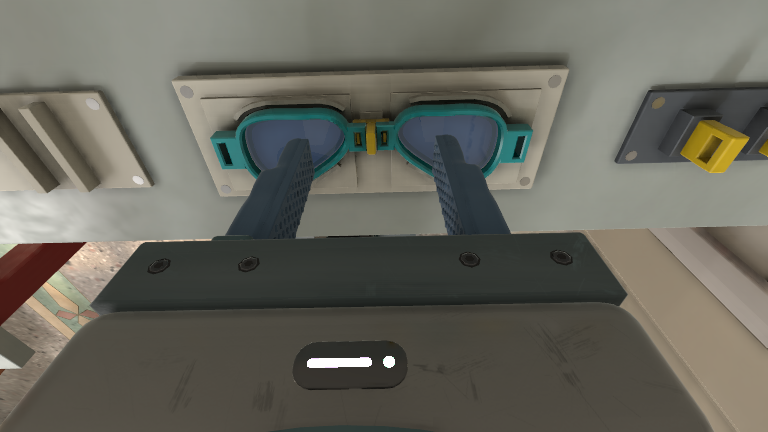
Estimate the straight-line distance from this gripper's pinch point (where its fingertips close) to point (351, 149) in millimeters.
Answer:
16

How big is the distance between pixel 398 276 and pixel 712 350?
0.557m

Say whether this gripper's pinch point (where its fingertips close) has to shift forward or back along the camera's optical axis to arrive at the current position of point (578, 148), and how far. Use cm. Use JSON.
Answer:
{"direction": "forward", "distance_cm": 3.4}

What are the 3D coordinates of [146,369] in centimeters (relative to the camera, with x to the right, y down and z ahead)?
(-4.0, 2.6, 5.4)

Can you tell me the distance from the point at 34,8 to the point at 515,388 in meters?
0.240

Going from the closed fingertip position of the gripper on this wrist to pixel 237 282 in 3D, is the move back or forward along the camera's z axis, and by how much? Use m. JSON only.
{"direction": "back", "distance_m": 0.092}

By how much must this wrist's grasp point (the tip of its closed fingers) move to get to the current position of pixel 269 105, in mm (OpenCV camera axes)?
(-53, -26, 3)

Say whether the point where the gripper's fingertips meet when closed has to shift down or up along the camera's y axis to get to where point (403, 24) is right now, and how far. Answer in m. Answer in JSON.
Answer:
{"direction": "up", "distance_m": 0.061}

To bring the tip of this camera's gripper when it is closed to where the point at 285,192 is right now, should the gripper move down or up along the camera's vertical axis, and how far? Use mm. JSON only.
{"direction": "down", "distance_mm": 22}

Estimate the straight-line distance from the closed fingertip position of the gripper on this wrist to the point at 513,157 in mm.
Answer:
79

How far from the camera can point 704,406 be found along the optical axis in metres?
0.427

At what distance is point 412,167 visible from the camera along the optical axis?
0.612ft

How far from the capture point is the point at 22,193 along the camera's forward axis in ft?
0.694

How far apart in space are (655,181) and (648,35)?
0.322ft

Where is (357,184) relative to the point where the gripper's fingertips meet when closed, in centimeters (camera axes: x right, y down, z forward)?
(-1.1, 1.1, 3.7)

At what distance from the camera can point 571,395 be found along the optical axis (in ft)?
0.161

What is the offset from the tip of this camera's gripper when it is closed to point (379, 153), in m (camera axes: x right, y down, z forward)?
(0.003, -0.006, 0.026)

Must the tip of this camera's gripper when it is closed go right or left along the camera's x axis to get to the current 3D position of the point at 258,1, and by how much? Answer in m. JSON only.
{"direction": "left", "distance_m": 0.052}

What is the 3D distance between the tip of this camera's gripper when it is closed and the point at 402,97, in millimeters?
34

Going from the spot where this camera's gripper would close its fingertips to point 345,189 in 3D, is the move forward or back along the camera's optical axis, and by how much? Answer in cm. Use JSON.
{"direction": "forward", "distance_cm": 4.1}
